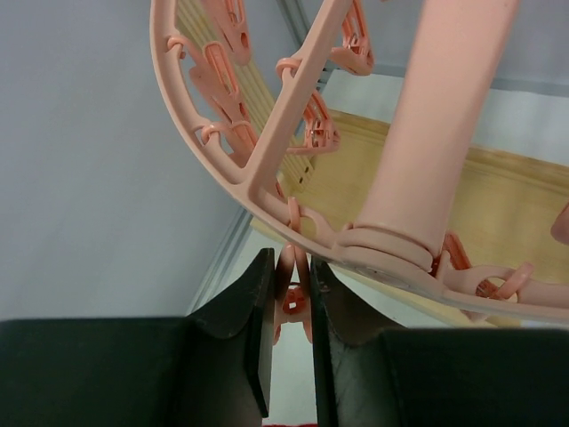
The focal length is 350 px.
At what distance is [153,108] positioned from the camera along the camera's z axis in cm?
46.0

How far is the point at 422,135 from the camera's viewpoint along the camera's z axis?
0.401ft

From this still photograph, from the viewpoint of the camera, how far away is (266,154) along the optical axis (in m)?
0.12

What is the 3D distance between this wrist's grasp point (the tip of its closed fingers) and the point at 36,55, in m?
0.35

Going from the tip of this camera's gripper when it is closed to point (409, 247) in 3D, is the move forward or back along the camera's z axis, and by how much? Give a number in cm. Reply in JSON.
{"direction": "back", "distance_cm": 4.0}

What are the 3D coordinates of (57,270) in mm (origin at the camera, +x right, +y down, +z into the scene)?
(-281, 69, 417)

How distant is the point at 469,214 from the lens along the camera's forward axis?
19.25 inches

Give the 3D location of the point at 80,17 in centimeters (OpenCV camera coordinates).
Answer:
(-21.5, -20.3, 35.4)

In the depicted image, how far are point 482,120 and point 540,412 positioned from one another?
61.0 centimetres

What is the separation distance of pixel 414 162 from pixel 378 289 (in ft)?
1.30

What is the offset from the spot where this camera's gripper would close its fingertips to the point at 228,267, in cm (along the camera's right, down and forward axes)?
(-10.8, 7.4, 46.0)

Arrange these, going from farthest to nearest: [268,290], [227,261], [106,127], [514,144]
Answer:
1. [227,261]
2. [514,144]
3. [106,127]
4. [268,290]

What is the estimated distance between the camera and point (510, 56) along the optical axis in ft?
1.73

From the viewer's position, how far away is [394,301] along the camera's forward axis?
0.48 metres

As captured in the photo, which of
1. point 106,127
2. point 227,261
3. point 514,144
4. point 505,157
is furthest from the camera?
point 227,261

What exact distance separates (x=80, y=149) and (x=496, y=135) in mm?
574

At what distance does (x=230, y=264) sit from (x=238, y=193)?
0.50 m

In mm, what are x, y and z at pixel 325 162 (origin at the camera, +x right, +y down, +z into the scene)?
(64, -89, 602)

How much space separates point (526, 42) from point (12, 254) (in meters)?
0.72

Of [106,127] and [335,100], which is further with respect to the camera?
[335,100]

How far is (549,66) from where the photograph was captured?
0.51 meters

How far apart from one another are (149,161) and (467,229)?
0.45 meters

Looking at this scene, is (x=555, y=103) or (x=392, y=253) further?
(x=555, y=103)

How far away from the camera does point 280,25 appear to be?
24.39 inches

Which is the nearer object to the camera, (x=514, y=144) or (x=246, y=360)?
(x=246, y=360)

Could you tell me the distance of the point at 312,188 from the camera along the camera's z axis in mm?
592

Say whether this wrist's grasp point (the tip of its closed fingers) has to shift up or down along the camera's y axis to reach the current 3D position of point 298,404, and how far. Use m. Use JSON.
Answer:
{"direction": "down", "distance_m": 0.242}
